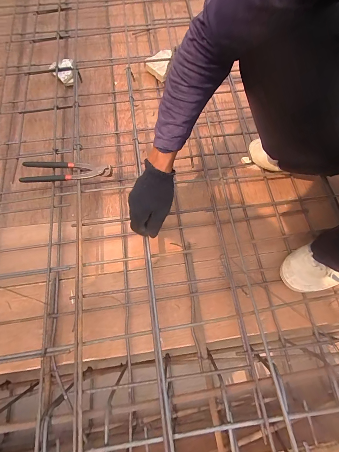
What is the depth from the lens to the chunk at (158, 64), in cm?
77.7
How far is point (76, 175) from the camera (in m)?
0.578
